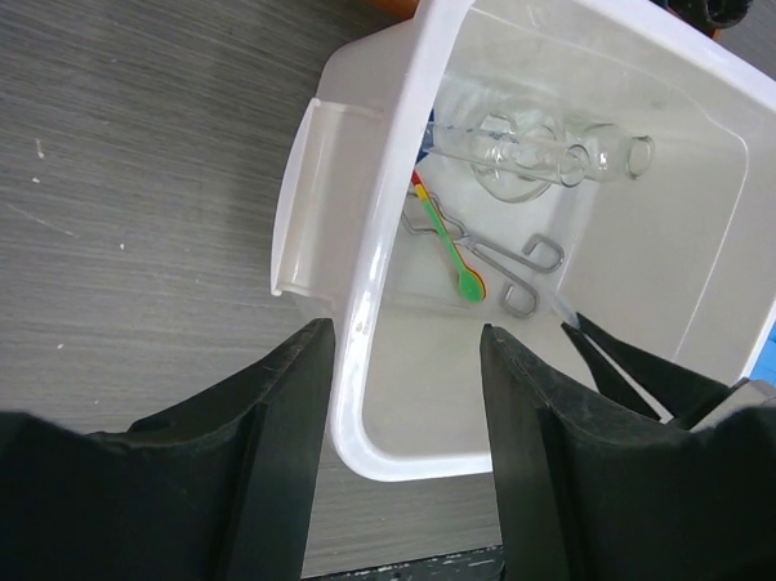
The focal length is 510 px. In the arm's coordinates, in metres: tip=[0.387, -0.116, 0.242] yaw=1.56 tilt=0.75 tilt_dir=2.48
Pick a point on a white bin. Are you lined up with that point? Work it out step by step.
White bin: at (686, 253)
Going straight down, the gripper lands at: (335, 279)
Error right in the image ≈ 0.318 m
Error up in the image ≈ -0.043 m (measured parallel to the ground, though from here the point appears above the landing spot)
Image right, in the arm's axes = (cos(yaw), sin(yaw)) = (cos(1.56), sin(1.56)) = (0.011, 1.000)
Image up, in the arm's axes = (-sin(yaw), cos(yaw)) = (-1.000, 0.011)
Move = error right × image right + error up × image up = 0.318 × (0.011, 1.000) + (-0.043) × (-1.000, 0.011) = (0.046, 0.318) m
Goal = tip + move = (0.387, -0.116) + (0.046, 0.318) = (0.433, 0.202) m
Distance to move = √(0.046² + 0.318²) = 0.321 m
Lined up (within 0.02 m)? 0.321 ≥ 0.02, so no
